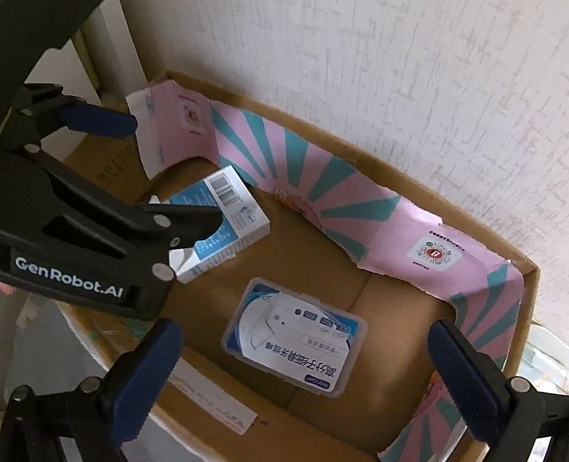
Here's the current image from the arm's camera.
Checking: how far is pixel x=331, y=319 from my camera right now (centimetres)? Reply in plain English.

In this image, the depth of pixel x=331, y=319 is roughly 20.1 centimetres.

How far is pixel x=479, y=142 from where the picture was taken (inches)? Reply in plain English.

In camera coordinates, pixel x=479, y=142 has a depth of 4.9 inches.

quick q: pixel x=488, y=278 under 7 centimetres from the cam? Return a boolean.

False

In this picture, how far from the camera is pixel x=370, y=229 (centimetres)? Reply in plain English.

Along the camera's viewing axis, pixel x=370, y=229 is 19.4 centimetres out.

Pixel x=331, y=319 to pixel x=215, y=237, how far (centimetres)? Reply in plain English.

The distance separating pixel x=331, y=319 and pixel x=215, y=237 is roughly 10.4 centimetres.

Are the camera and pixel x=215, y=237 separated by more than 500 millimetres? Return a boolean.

False

